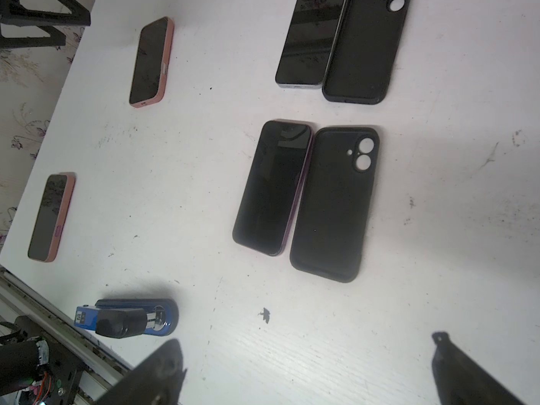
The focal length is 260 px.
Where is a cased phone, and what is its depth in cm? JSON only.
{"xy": [151, 62], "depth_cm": 44.0}
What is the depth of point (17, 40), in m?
0.317
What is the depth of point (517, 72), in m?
0.236
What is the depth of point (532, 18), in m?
0.241
